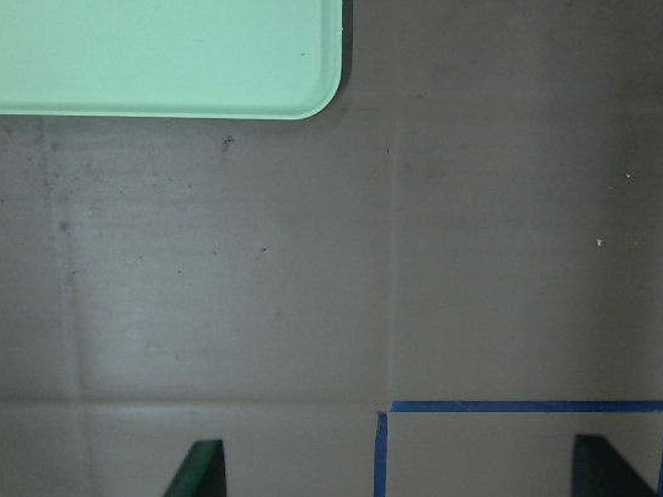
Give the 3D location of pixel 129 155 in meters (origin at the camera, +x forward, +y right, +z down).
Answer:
(0.423, -0.147, -0.068)

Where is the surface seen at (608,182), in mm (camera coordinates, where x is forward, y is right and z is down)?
(417, 206, -49)

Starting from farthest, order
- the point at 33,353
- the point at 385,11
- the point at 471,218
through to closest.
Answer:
the point at 33,353, the point at 471,218, the point at 385,11

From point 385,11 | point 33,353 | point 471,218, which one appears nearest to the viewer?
point 385,11

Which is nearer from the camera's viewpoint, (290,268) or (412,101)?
(412,101)

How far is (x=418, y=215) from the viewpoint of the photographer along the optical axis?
42.7cm

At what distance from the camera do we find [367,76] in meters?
0.405

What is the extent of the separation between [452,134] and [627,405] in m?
0.264

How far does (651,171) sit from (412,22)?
8.16 inches

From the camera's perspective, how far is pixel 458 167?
41.8 centimetres

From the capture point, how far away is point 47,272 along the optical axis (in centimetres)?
44.4

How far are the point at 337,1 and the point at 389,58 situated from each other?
0.170 ft

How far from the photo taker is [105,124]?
1.372 ft

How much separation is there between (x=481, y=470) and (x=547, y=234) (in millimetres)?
204

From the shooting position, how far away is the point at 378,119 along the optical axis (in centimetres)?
41.2

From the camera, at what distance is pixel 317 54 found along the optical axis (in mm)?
402

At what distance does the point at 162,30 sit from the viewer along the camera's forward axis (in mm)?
401

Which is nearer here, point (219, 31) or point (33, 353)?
point (219, 31)

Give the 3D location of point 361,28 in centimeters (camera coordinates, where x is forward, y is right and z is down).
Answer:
(39.8, 2.1, -15.3)

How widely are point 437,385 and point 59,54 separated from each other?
0.372 metres

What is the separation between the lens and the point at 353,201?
42.6 centimetres

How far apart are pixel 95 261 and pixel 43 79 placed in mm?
135
